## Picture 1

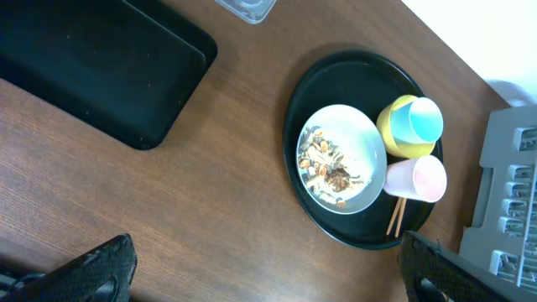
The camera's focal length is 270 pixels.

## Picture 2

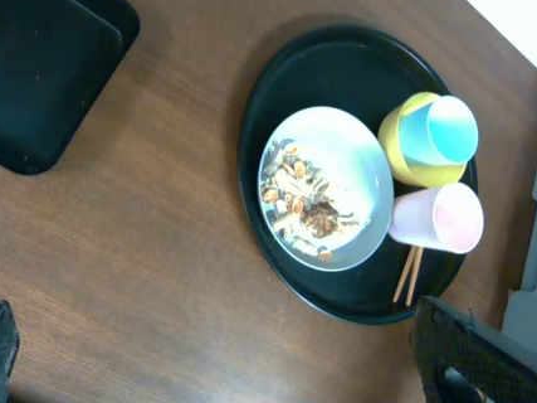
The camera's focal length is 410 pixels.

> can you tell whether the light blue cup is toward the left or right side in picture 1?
Right.
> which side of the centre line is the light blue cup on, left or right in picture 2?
Right.
